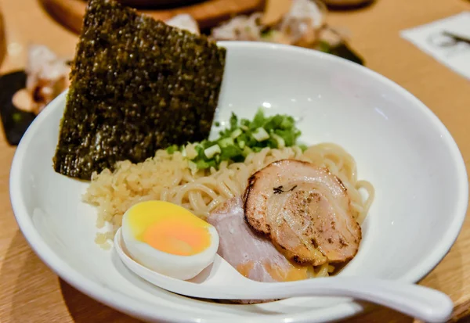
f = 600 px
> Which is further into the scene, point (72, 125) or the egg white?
point (72, 125)
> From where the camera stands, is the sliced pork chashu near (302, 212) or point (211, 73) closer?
sliced pork chashu near (302, 212)
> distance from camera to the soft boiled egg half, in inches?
12.5
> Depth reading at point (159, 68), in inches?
15.8
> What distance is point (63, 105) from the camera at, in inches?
14.6
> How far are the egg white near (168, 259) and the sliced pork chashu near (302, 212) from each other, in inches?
3.3
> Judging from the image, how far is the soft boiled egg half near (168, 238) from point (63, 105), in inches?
4.5
